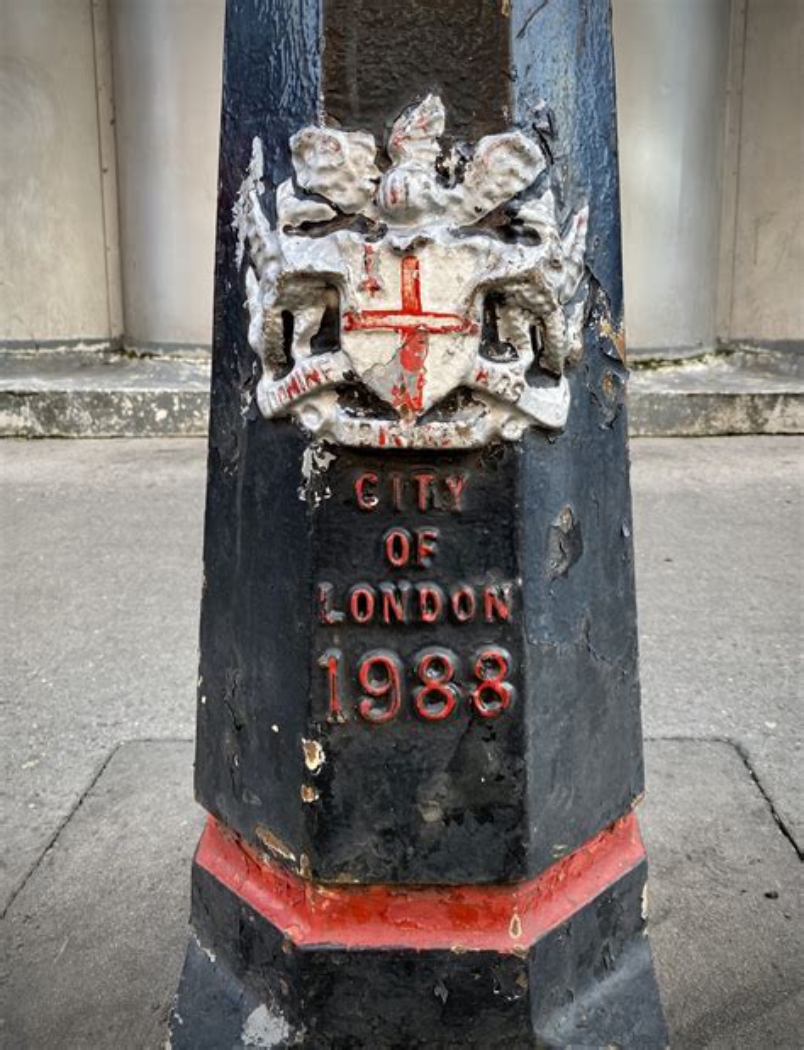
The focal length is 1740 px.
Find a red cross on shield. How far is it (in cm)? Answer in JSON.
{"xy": [413, 331], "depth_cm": 89.7}
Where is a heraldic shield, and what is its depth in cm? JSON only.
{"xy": [414, 285], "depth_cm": 89.4}
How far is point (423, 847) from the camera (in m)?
0.961
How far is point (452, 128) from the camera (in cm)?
90.2
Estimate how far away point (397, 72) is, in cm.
90.1
